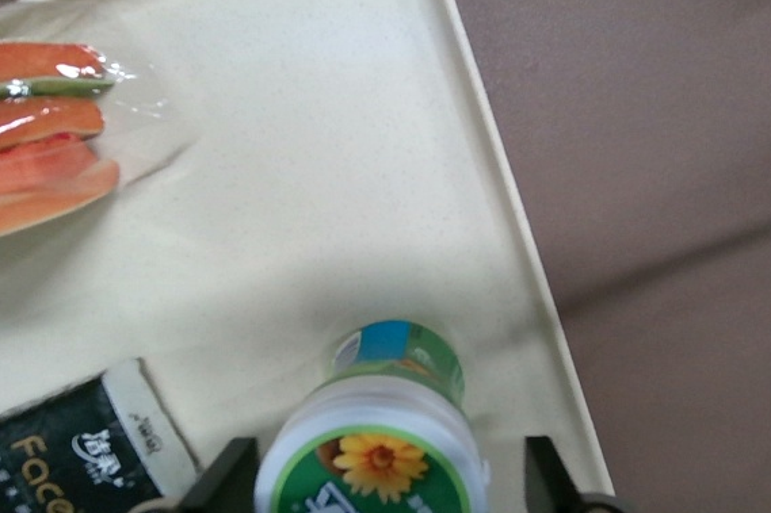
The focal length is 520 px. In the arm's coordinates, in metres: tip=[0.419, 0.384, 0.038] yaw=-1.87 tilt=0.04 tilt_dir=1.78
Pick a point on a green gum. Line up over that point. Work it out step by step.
Green gum: at (376, 493)
Where the gripper would land: (396, 447)
Error right in the picture ≈ -0.001 m
Error up in the picture ≈ 0.010 m, ignoring height (the point only appears below the landing spot because of the viewpoint)
Picture right, in the arm's axes = (cos(yaw), sin(yaw)) = (cos(-1.87), sin(-1.87)) = (-0.295, -0.956)
Picture up, in the arm's axes = (-sin(yaw), cos(yaw)) = (0.956, -0.295)
Move = error right * picture right + error up * picture up = -0.001 * (-0.295, -0.956) + 0.010 * (0.956, -0.295) = (0.010, -0.002) m
Target = tip + move = (0.419, 0.384) + (0.010, -0.002) = (0.429, 0.382) m
Distance to move = sqrt(0.010^2 + (-0.002)^2) = 0.010 m
Lined up to begin with (within 0.02 m)? 0.010 < 0.02, so yes
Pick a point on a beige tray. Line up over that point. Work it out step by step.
Beige tray: at (329, 187)
Where the gripper would land: (396, 447)
Error right in the picture ≈ -0.026 m
Error up in the picture ≈ 0.077 m
Picture right, in the arm's axes = (cos(yaw), sin(yaw)) = (cos(-1.87), sin(-1.87)) = (-0.295, -0.956)
Picture up, in the arm's axes = (-sin(yaw), cos(yaw)) = (0.956, -0.295)
Move = error right * picture right + error up * picture up = -0.026 * (-0.295, -0.956) + 0.077 * (0.956, -0.295) = (0.081, 0.002) m
Target = tip + move = (0.419, 0.384) + (0.081, 0.002) = (0.500, 0.386) m
Distance to move = sqrt(0.081^2 + 0.002^2) = 0.081 m
Lined up to begin with (within 0.02 m)? 0.081 >= 0.02, so no
